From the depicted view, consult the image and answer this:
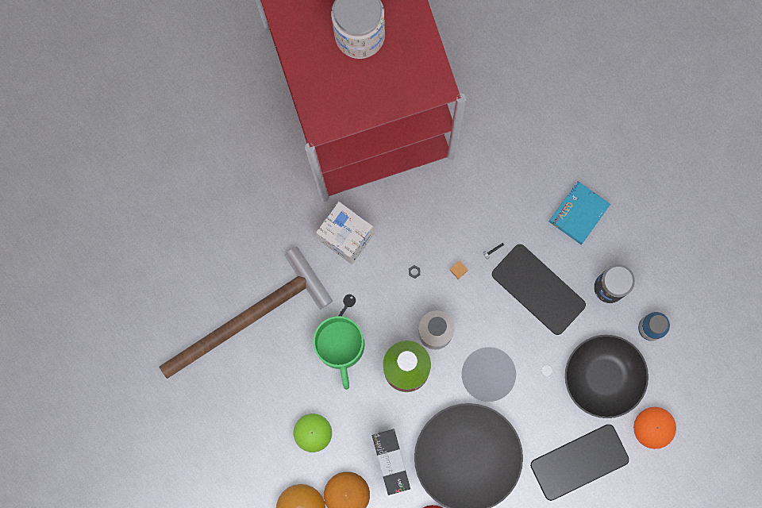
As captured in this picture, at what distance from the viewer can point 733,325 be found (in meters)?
3.179

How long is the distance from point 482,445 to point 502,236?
352 millimetres

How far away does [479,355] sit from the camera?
317.5 centimetres

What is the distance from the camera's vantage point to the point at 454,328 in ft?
10.058

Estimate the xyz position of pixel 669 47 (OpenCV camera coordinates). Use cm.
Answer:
(49.1, -35.2, 323.0)

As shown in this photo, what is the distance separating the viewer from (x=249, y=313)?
3164 mm

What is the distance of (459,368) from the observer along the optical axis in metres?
3.177

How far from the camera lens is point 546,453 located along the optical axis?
3154 millimetres

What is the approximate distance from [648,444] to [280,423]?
0.610 metres

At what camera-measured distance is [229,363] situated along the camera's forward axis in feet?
10.438

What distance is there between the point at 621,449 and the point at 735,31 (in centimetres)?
73.7

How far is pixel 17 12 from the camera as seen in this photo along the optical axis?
3.248 meters

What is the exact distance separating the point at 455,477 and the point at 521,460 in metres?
0.119

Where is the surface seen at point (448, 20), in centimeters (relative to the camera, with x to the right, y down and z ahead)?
(11.6, -39.9, 323.9)
